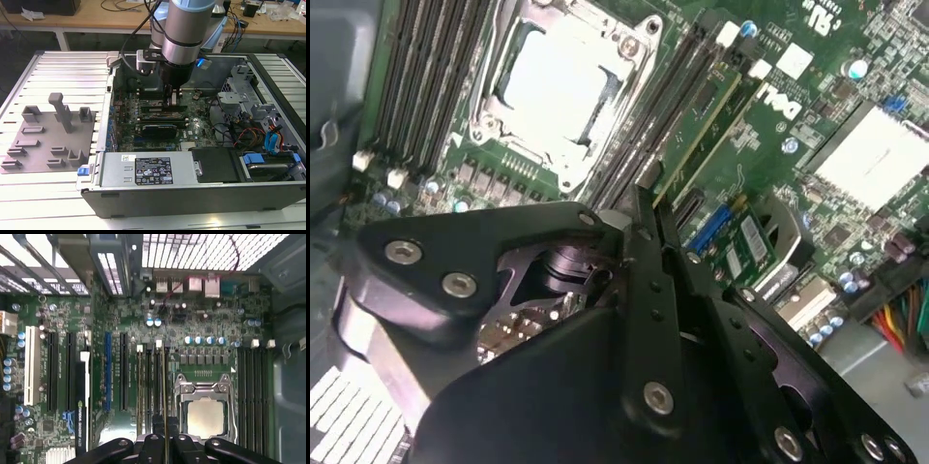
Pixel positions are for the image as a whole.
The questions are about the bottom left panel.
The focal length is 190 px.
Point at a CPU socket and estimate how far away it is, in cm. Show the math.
Position in the image: (205, 412)
Opposite edges: (176, 408), (233, 408)
Span in the image = 233 - 176 = 57 px
Actual span ≈ 7.0 cm
Distance from the camera = focal length × actual span / span in the image = 190 × 7.0 / 57 = 23.3 cm
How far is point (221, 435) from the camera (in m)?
0.22
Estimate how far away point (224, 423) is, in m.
0.23
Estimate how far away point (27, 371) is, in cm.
20.4
